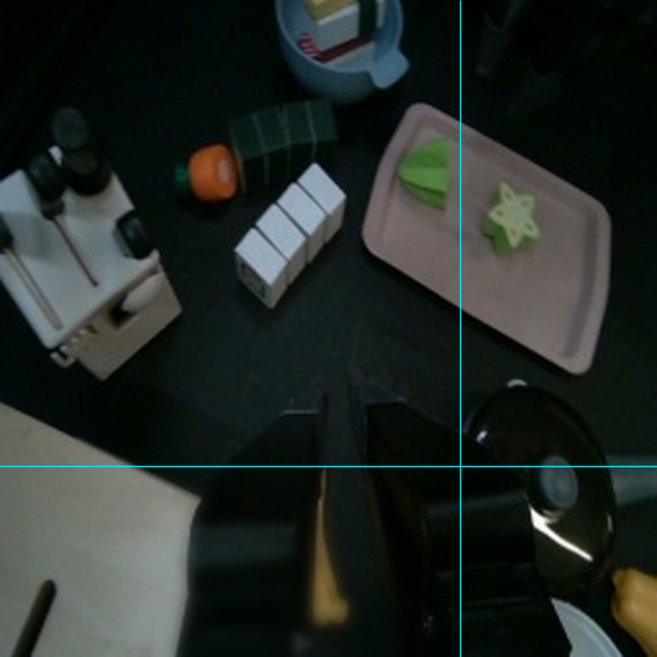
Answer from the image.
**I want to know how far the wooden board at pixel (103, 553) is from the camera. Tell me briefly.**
In this image, the depth of the wooden board at pixel (103, 553) is roughly 0.177 m.

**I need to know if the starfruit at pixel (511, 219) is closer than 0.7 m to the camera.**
yes

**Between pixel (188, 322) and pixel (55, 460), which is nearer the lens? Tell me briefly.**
Measured from the camera, the closer of pixel (55, 460) and pixel (188, 322) is pixel (55, 460).

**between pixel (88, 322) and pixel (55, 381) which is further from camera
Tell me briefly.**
Ranking pixel (88, 322) and pixel (55, 381) by depth, the farther comes out as pixel (55, 381).

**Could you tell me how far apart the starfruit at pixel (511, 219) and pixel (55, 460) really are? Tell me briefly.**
The estimated distance from pixel (55, 460) to the starfruit at pixel (511, 219) is 0.334 m.

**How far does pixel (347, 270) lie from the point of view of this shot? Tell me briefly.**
Measured from the camera, pixel (347, 270) is 0.342 m away.

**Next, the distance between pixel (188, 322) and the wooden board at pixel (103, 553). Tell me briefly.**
A string stretched from pixel (188, 322) to the wooden board at pixel (103, 553) would measure 0.162 m.

